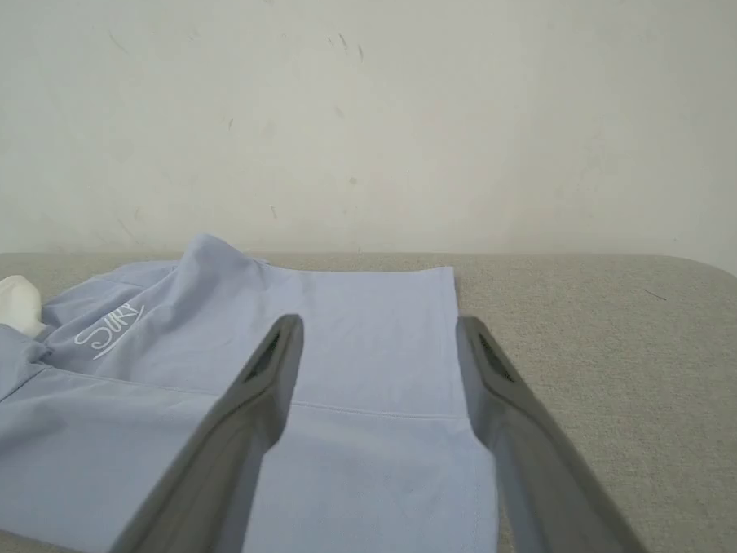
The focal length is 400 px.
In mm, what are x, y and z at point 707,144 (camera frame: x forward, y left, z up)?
(460, -410, 160)

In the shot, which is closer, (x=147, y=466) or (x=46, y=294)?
(x=147, y=466)

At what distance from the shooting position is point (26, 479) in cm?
25.5

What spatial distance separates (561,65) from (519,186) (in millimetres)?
149

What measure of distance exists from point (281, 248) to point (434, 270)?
0.312 m

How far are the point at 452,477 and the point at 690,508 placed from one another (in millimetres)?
131

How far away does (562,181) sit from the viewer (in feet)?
1.693

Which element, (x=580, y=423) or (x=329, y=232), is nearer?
(x=580, y=423)

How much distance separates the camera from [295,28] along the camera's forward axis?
455 millimetres

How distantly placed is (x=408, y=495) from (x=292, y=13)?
0.487 metres

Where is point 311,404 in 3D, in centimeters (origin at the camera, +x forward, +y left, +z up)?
(28.4, 4.0, -9.1)

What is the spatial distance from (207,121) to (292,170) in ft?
0.416

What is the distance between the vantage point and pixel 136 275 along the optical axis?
1.519 feet

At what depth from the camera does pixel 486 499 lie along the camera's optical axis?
22.4 centimetres

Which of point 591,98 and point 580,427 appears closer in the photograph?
point 580,427

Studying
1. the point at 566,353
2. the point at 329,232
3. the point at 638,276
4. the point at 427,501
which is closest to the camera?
the point at 427,501

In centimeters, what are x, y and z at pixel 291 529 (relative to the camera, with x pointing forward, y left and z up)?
(22.0, 4.3, -14.0)

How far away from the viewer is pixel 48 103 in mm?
555

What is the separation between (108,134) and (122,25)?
0.155 metres

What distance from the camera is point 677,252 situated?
0.545 m

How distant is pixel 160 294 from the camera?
1.329 feet

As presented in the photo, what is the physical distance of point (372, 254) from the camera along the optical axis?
47.6 cm

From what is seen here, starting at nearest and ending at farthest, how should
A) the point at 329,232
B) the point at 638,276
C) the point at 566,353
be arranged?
the point at 566,353 < the point at 638,276 < the point at 329,232
